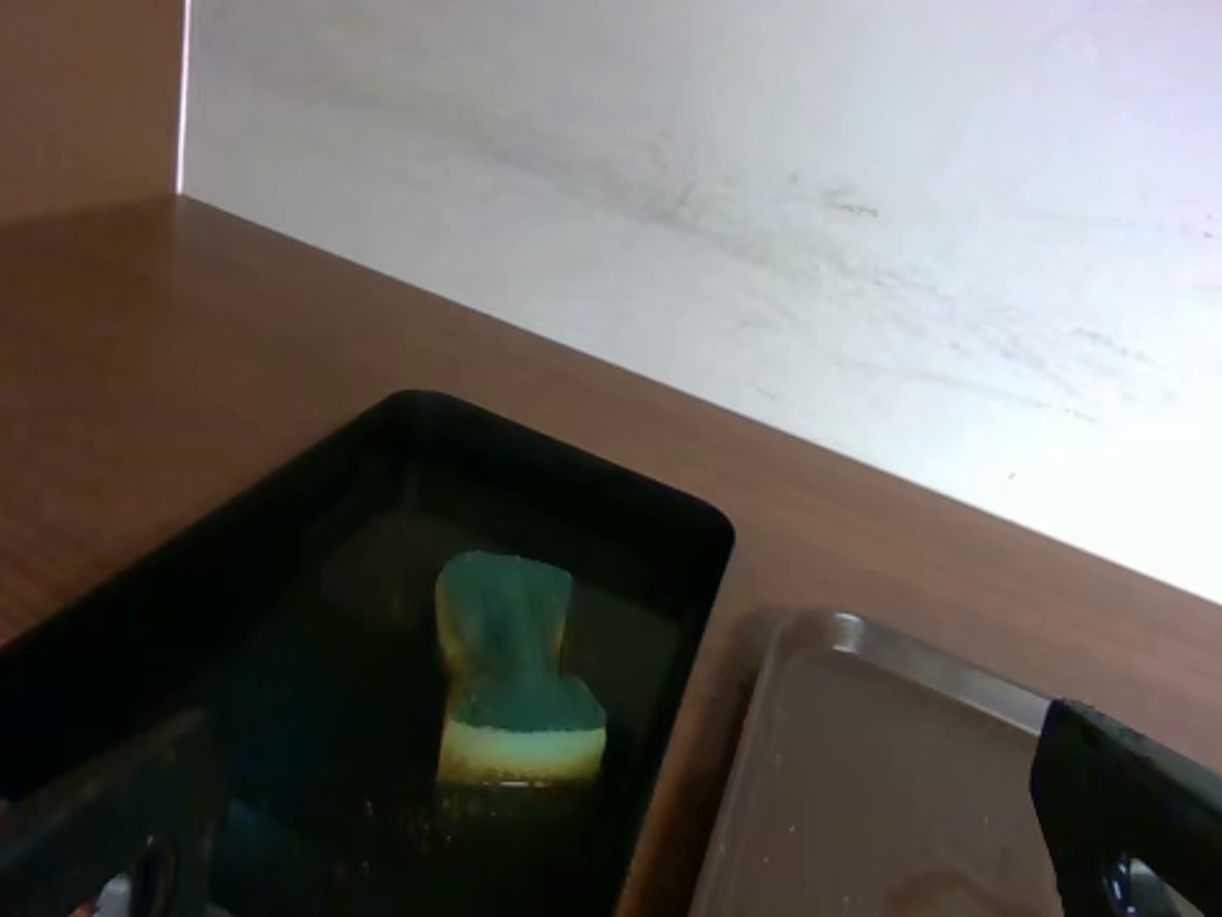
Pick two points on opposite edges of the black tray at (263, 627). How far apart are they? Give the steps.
Physical size ≈ 19.6 cm
Edge pixels: (119, 575), (655, 770)
Apparent size = √((655 - 119)² + (770 - 575)²) = 570 px
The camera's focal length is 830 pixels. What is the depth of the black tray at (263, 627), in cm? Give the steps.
Depth = focal length · physical size / apparent size = 830 · 19.6 / 570 = 28.5 cm
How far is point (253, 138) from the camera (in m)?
0.65
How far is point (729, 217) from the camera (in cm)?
57.8
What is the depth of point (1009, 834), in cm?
33.9
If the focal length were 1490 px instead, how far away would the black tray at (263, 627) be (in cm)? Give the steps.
Depth = focal length · physical size / apparent size = 1490 · 19.6 / 570 = 51.2 cm
